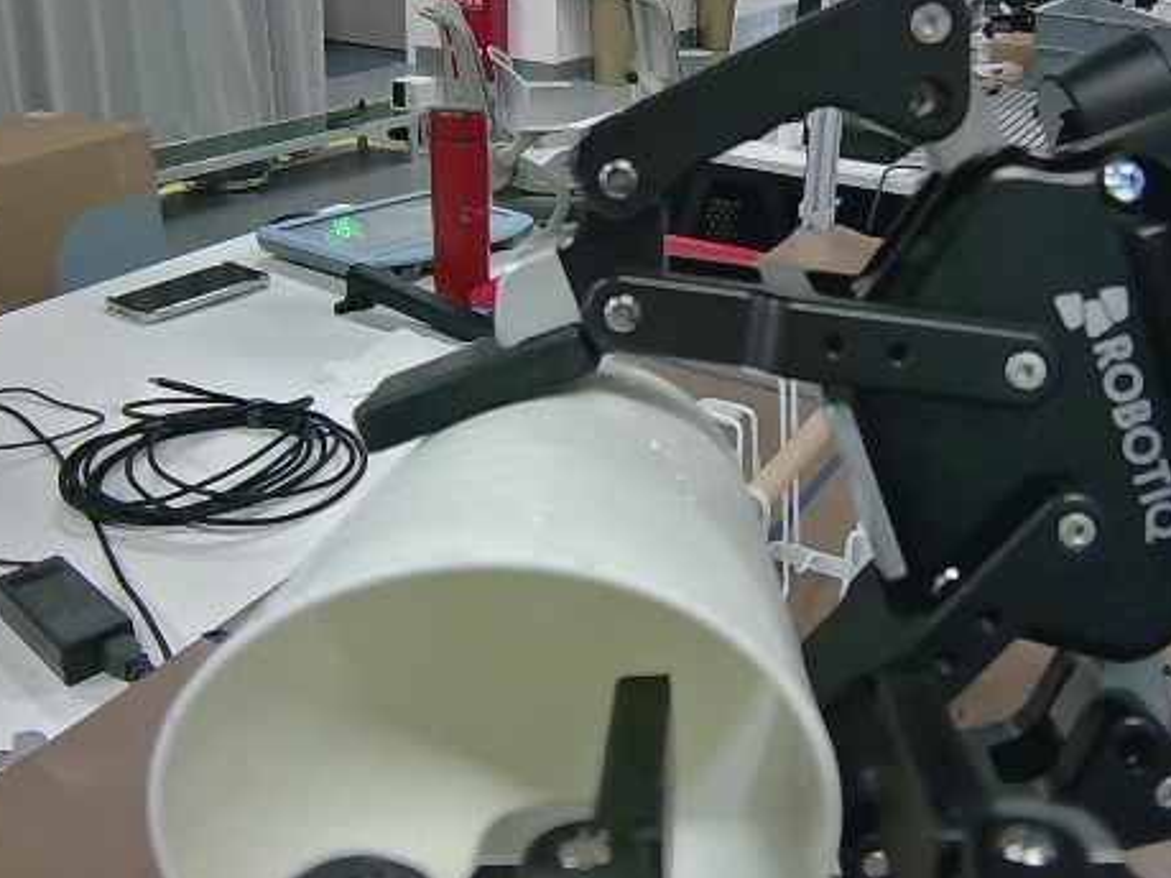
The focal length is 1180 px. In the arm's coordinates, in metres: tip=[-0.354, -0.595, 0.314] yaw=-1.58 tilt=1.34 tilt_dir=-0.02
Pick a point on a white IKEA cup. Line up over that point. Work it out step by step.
White IKEA cup: at (409, 710)
Going straight down, the gripper lands at: (790, 795)
Error right in the picture ~ -0.061 m
Error up in the picture ~ 0.032 m
Picture right, in the arm's axes = (cos(yaw), sin(yaw)) = (cos(-1.58), sin(-1.58)) = (-0.009, -1.000)
Picture up, in the arm's axes = (-sin(yaw), cos(yaw)) = (1.000, -0.009)
Move = error right * picture right + error up * picture up = -0.061 * (-0.009, -1.000) + 0.032 * (1.000, -0.009) = (0.033, 0.061) m
Target = tip + move = (-0.354, -0.595) + (0.033, 0.061) = (-0.321, -0.534) m
Distance to move = sqrt(0.033**2 + 0.061**2) = 0.069 m
Lined up to begin with (within 0.02 m)? 0.069 >= 0.02, so no
